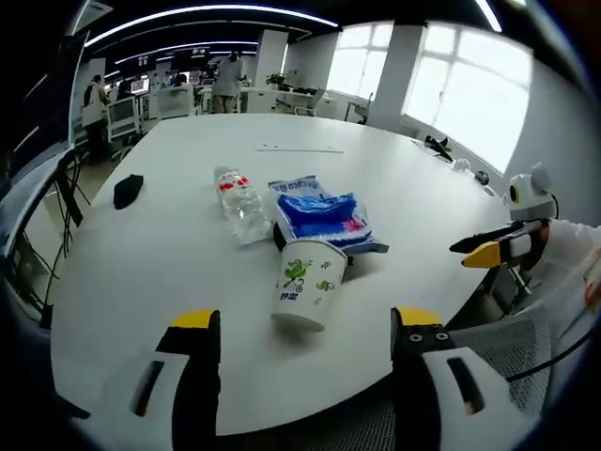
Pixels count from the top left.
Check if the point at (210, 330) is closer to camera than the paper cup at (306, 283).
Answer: yes
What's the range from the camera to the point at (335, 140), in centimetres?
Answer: 74.4
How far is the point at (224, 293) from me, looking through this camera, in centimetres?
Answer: 20.4
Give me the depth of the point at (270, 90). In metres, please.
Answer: 2.714
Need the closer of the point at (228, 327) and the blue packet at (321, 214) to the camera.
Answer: point at (228, 327)
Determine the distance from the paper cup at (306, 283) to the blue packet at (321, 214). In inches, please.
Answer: 4.6
